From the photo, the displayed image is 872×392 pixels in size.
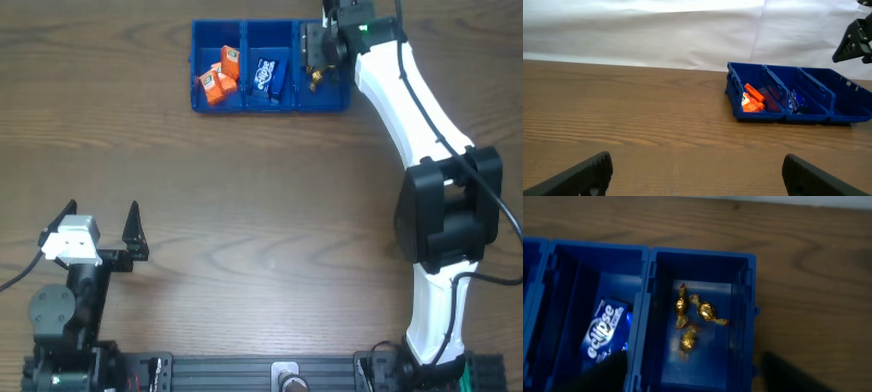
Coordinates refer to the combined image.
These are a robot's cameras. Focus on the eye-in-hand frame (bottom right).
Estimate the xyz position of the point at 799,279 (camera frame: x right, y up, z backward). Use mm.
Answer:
(145, 23, -249)

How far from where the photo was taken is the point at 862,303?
242 millimetres

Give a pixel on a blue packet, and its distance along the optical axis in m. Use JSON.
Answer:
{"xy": [605, 329], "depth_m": 0.206}

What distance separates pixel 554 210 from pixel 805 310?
0.397 m

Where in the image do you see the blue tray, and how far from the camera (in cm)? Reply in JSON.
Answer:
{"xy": [703, 255], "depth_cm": 17.2}

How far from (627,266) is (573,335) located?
100mm

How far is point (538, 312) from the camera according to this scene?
0.161 m

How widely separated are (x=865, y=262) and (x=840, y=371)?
0.516ft

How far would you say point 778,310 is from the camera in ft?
0.788

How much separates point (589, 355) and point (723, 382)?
16.1cm

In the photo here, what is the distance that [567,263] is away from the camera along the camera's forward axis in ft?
0.621

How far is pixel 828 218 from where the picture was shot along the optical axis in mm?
269

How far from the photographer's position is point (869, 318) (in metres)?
0.238

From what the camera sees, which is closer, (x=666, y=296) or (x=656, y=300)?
(x=656, y=300)

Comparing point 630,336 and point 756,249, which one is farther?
point 756,249

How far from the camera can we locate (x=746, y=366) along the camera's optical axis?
0.146 metres

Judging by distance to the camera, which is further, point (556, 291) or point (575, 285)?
point (575, 285)

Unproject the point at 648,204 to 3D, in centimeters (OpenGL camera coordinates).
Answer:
(-7.4, 14.2, -27.5)

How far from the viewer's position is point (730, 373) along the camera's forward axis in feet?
0.640
